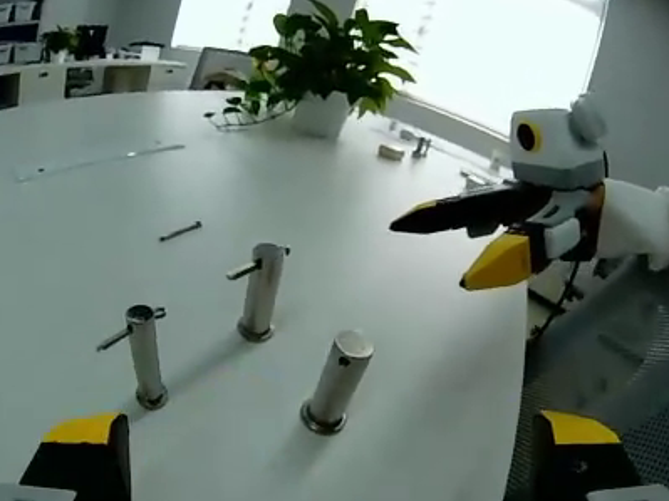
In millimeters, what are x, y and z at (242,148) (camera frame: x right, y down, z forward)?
(-168, -189, 619)

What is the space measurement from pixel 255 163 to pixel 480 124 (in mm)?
2131

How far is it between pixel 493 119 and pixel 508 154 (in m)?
0.263

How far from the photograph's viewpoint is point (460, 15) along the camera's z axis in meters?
2.004

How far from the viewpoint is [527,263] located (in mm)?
194

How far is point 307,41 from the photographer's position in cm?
78.1

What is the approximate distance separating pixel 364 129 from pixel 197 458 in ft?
4.066

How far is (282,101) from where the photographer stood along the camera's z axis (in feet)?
2.487

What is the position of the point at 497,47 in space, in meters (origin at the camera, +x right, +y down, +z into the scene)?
(1.115, -1.397, 1.963)

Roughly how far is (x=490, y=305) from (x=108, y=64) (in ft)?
11.058

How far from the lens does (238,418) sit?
0.173m

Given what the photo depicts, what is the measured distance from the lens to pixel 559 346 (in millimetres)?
280

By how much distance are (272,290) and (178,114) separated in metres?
0.739

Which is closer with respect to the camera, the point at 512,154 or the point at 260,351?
the point at 260,351

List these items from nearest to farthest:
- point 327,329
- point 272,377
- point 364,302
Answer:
point 272,377 → point 327,329 → point 364,302

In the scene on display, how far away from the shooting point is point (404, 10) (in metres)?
2.175

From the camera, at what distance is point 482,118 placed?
7.162 ft

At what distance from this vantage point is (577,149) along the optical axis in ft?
0.696

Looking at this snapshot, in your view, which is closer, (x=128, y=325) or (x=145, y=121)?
(x=128, y=325)

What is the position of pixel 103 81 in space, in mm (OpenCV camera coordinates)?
(-2586, -1954, 3057)

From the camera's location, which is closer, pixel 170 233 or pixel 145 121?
pixel 170 233

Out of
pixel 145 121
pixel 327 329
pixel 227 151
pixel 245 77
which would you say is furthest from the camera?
pixel 245 77

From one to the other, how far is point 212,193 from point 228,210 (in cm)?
5.0
